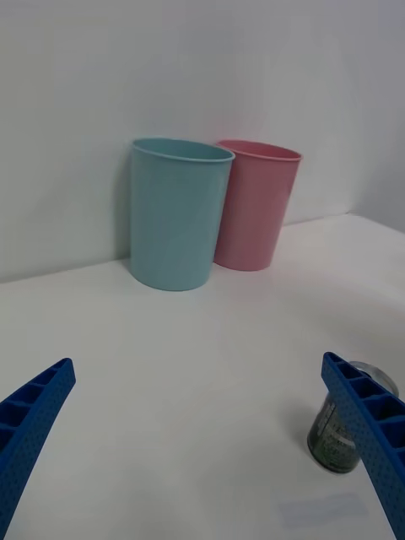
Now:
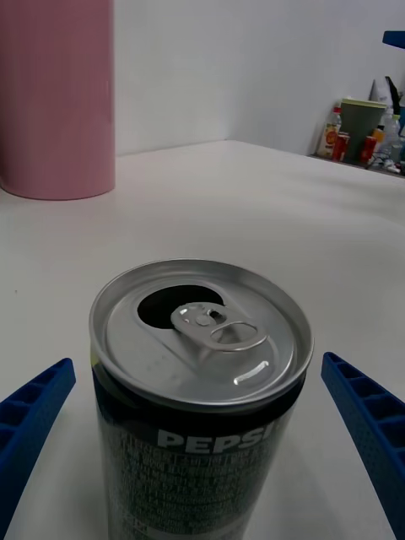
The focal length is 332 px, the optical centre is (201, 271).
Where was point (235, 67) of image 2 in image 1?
[366, 161]
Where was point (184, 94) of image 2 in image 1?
[321, 185]
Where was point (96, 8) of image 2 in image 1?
[292, 171]
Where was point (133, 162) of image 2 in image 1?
[279, 237]
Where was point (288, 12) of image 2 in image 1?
out of view
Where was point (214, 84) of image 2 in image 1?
[346, 175]
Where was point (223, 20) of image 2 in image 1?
[362, 131]
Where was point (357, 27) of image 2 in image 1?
out of view
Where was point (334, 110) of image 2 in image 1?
out of view
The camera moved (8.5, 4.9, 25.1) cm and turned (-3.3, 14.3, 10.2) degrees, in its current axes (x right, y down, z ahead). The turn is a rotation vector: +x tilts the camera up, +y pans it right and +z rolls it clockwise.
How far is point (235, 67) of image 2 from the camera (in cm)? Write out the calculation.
In image 1: (366, 161)
Lens distortion: small
With the camera's turn undone = (366, 161) rotated by (3.3, -14.3, -10.2) degrees = (253, 130)
Shift in y = 130 − 67 = 63 px
Pixels from centre = 130 − 271 = -141 px
Depth = (focal length × move down − pixels from centre × move ahead) ÷ shift = (332 × 4.9 − (-141) × 25.1) ÷ 63 = (1626.8 − (-3539.1)) ÷ 63 = 5165.9 ÷ 63 = 82.0 cm
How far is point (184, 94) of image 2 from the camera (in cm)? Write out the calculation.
In image 1: (321, 185)
Lens distortion: small
With the camera's turn undone = (321, 185) rotated by (3.3, -14.3, -10.2) degrees = (217, 157)
Shift in y = 157 − 94 = 63 px
Pixels from centre = 157 − 271 = -114 px
Depth = (focal length × move down − pixels from centre × move ahead) ÷ shift = (332 × 4.9 − (-114) × 25.1) ÷ 63 = (1626.8 − (-2861.4)) ÷ 63 = 4488.2 ÷ 63 = 71.2 cm
